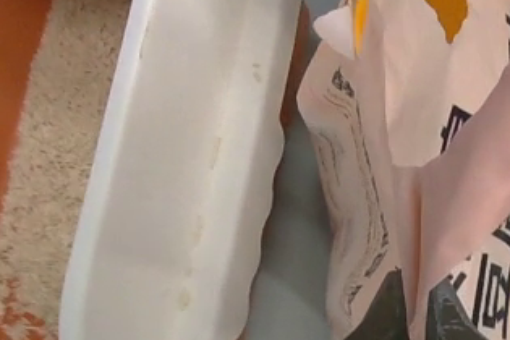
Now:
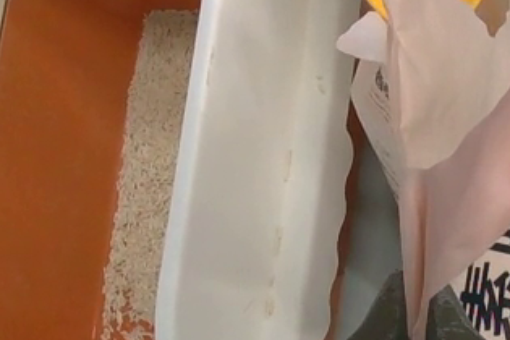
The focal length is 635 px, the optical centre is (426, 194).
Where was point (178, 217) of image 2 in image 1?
[96, 197]
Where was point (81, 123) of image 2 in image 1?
out of view
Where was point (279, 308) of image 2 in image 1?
[195, 301]
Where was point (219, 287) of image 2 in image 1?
[134, 274]
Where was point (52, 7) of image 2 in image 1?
out of view
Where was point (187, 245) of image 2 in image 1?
[103, 226]
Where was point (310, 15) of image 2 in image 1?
[249, 1]
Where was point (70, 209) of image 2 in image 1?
out of view
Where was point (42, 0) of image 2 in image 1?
out of view
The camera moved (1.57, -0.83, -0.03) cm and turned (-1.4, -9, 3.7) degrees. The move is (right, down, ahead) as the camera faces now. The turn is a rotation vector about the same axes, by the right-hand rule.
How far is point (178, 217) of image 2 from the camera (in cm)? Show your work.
Same point in image 1: (96, 197)
Lens distortion: small
Without the rotation = (96, 197) rotated by (1.4, 9, -3.7) degrees = (214, 199)
Shift in x = 214 - 178 = 36 px
Pixels from centre = 214 - 426 = -212 px
Depth = (focal length · move right - pixels from centre · move ahead) / shift = (635 · 1.57 - (-212) · (-0.03)) / 36 = (996.95 - 6.36) / 36 = 990.59 / 36 = 27.5 cm
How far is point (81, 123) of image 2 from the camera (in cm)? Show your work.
Same point in image 1: out of view, so can't triangulate
Estimated depth ≈ 47.9 cm
